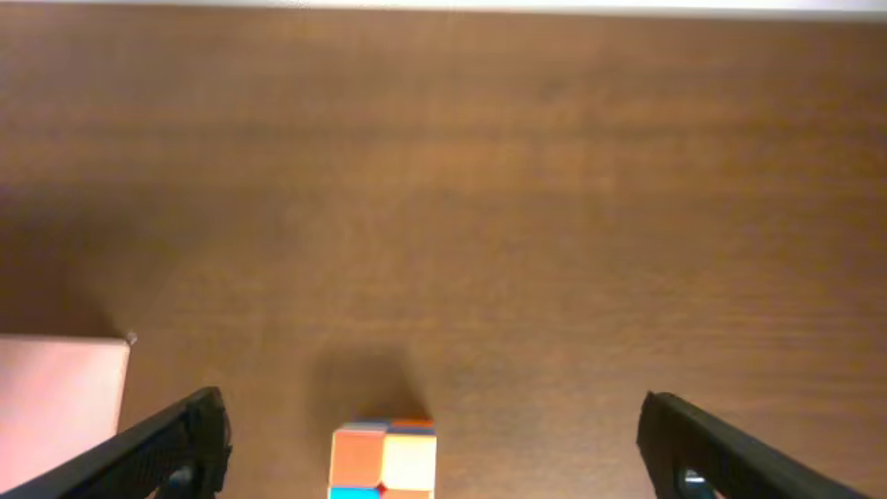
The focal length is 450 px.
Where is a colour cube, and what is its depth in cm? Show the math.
Pixel: (383, 449)
Edges: (331, 459), (434, 459)
Size in pixels = 434 - 331 = 103 px
True size ~ 4.9 cm
Depth = focal length * true size / size in pixels = 450 * 4.9 / 103 = 21.4 cm
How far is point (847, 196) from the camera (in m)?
0.30
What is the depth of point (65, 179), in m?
0.30
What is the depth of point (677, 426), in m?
0.08
